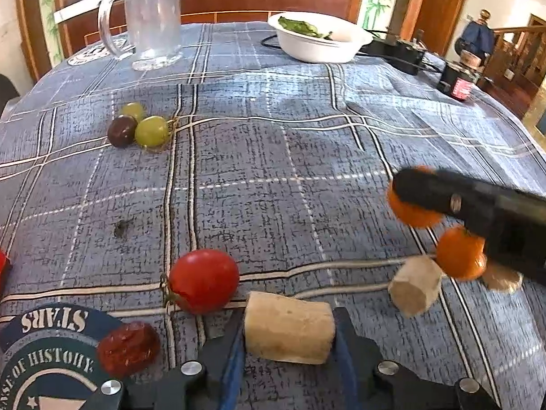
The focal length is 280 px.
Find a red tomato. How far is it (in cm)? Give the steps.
Location: (204, 276)
Opposite edges: (195, 250), (212, 310)
Apparent span = sqrt((212 - 195)^2 + (310 - 250)^2) = 62 px
True span: about 2.7 cm
Depth = focal length * true span / apparent span = 280 * 2.7 / 62 = 12.2 cm
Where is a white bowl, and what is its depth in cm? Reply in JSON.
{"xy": [348, 37], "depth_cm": 32.7}
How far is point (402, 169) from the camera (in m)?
0.118
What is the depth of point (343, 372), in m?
0.088
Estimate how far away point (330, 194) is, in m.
0.180
